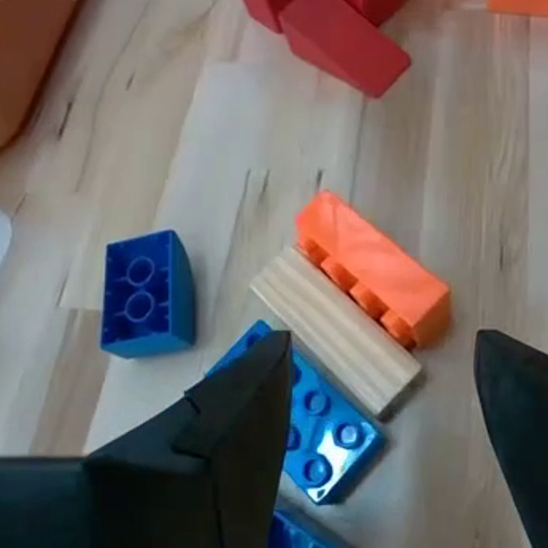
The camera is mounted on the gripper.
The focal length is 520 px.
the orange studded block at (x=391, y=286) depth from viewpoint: 183 mm
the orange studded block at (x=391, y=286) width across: 24 mm
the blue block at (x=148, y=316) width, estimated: 36 mm
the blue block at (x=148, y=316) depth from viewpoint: 210 mm
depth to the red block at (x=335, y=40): 258 mm
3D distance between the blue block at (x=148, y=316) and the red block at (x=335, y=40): 162 mm
